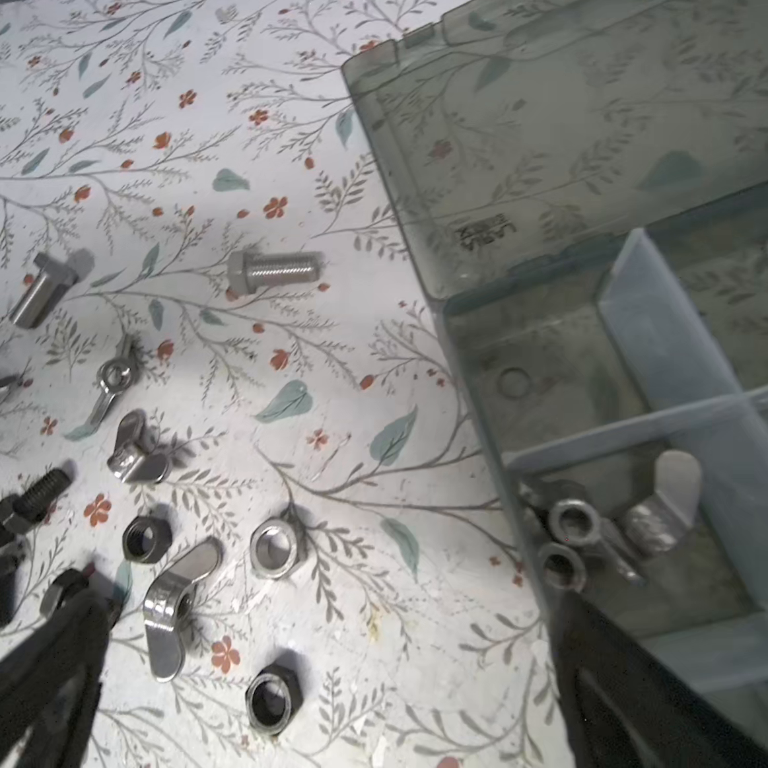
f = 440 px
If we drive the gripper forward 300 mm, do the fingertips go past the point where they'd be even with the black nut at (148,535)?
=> Yes
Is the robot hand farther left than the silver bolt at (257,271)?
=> No
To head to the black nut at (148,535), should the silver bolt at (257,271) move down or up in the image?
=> Down
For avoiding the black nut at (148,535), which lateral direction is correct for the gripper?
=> Right
